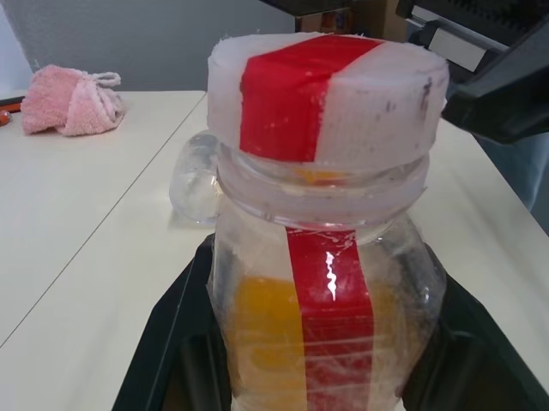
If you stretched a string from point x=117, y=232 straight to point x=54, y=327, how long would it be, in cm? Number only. 9.8
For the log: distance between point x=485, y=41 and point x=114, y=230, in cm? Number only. 30.5
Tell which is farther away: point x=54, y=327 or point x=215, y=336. point x=54, y=327
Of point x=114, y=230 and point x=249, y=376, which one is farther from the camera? point x=114, y=230
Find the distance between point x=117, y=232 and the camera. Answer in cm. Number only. 30.6
